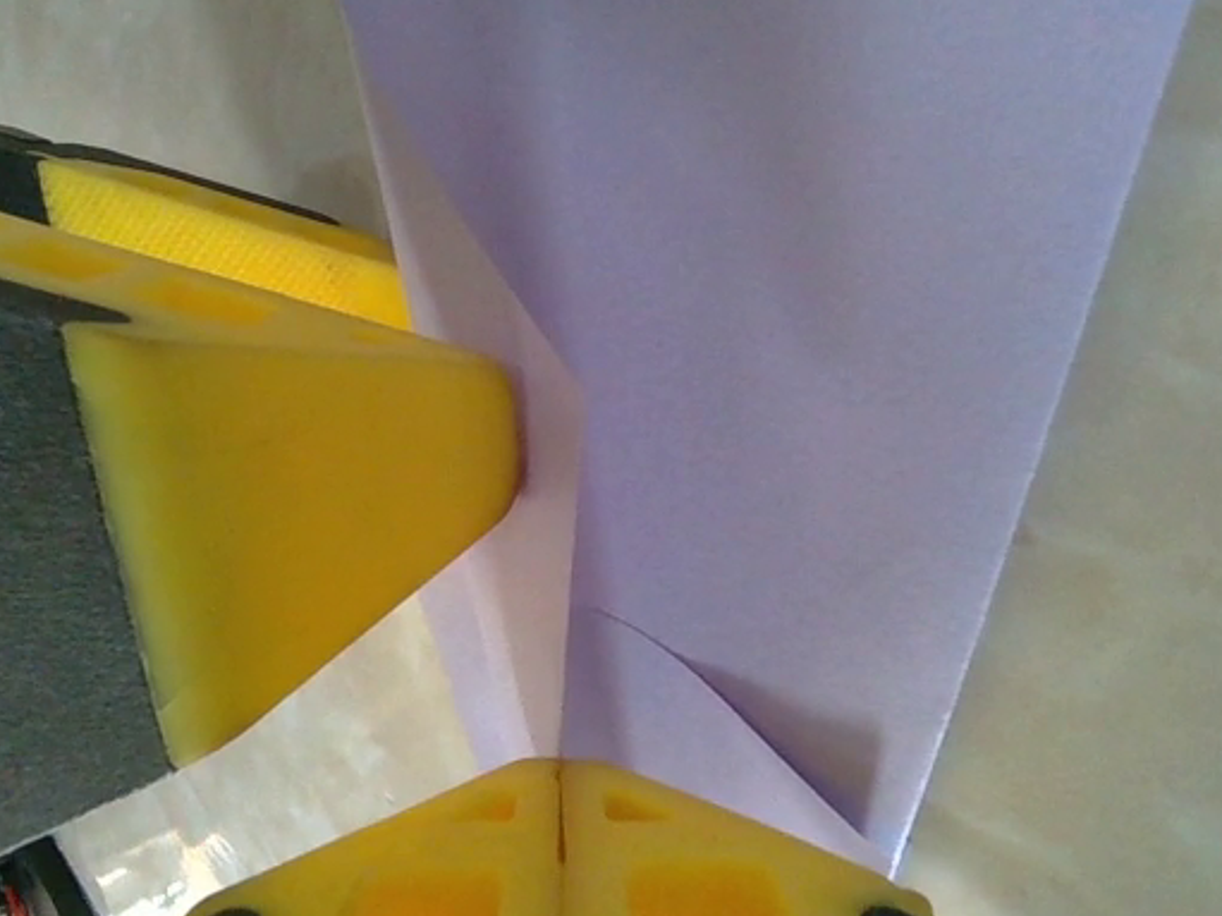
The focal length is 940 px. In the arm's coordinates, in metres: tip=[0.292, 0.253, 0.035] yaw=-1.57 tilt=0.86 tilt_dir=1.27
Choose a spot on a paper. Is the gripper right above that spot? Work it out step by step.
Paper: pixel (814, 230)
Spot straight below the gripper: (710, 727)
Error right in the image: about 0.011 m
Error up in the image: about 0.056 m
Image right, in the arm's axes = (cos(yaw), sin(yaw)) = (cos(-1.57), sin(-1.57)) = (0.001, -1.000)
Image up, in the arm's axes = (-sin(yaw), cos(yaw)) = (1.000, 0.001)
Move = error right * image right + error up * image up = 0.011 * (0.001, -1.000) + 0.056 * (1.000, 0.001) = (0.056, -0.011) m
Goal = tip + move = (0.292, 0.253) + (0.056, -0.011) = (0.348, 0.242) m
Length of the move = sqrt(0.056^2 + (-0.011)^2) = 0.057 m
Lined up (within 0.02 m)? 0.057 >= 0.02, so no
